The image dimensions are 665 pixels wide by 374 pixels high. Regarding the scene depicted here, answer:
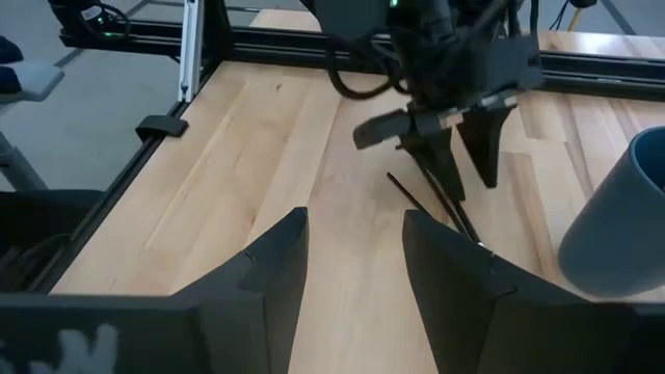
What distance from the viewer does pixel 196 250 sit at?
31.0cm

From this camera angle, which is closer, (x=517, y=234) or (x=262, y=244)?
(x=262, y=244)

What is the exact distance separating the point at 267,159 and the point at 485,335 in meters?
0.341

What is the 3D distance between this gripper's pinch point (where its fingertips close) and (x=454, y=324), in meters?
0.041

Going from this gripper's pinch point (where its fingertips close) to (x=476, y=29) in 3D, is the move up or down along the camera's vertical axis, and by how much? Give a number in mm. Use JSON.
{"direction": "up", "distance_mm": 139}

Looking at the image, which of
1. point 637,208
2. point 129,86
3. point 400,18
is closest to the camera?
point 637,208

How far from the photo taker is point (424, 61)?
27.8 cm

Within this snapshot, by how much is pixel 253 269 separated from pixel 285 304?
0.013 metres

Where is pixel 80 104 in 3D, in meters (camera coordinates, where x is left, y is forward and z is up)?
(1.373, 1.833, 0.464)

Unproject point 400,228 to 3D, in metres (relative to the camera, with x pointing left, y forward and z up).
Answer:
(-0.067, 0.322, -0.038)

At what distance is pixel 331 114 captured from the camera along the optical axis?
43.0 centimetres

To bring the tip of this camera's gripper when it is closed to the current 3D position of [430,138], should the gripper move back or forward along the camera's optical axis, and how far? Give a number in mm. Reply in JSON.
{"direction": "forward", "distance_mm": 187}

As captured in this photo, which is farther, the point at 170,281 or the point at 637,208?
the point at 170,281

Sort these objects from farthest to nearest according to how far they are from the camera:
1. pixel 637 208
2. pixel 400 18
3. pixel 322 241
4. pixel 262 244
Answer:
pixel 322 241 > pixel 400 18 > pixel 637 208 > pixel 262 244

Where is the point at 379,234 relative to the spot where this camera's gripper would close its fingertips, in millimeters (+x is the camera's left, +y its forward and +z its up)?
(-36, 208, -24)

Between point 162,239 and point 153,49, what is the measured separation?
0.365m

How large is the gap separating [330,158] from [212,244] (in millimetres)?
156

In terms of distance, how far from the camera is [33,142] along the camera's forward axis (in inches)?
64.60

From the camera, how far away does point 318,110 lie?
1.431 ft

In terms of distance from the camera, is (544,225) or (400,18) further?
(544,225)

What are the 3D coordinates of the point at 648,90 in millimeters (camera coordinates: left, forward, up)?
(-407, 425, 125)

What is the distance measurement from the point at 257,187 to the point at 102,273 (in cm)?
15.9

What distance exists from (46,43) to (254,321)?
10.225 feet

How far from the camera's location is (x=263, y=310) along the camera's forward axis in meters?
0.057

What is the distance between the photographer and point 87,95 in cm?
188.8

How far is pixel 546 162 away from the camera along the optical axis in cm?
36.9

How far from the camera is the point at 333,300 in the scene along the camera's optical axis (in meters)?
0.278
